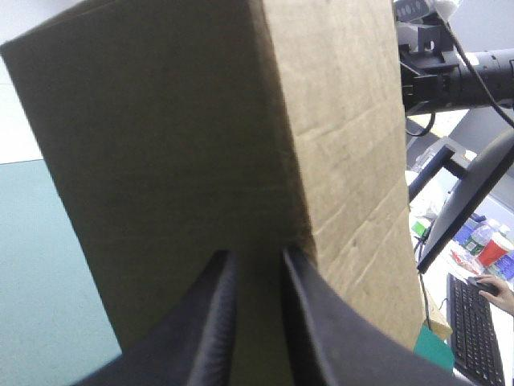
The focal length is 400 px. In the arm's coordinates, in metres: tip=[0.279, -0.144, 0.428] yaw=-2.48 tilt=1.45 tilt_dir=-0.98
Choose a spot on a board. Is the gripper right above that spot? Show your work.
Board: at (201, 137)
Spot straight below the gripper: (259, 277)
Offset right in the picture: about -0.034 m
Offset up in the picture: about 0.018 m
Picture right, in the arm's axes = (cos(yaw), sin(yaw)) = (cos(-2.48), sin(-2.48)) = (-0.789, -0.614)
Picture up, in the arm's axes = (-sin(yaw), cos(yaw)) = (0.614, -0.789)
Move = offset right * picture right + offset up * picture up = -0.034 * (-0.789, -0.614) + 0.018 * (0.614, -0.789) = (0.038, 0.007) m
Goal = tip + move = (0.279, -0.144) + (0.038, 0.007) = (0.317, -0.137) m
Distance to move = sqrt(0.038^2 + 0.007^2) = 0.039 m
Lined up (within 0.02 m)? 0.039 >= 0.02, so no
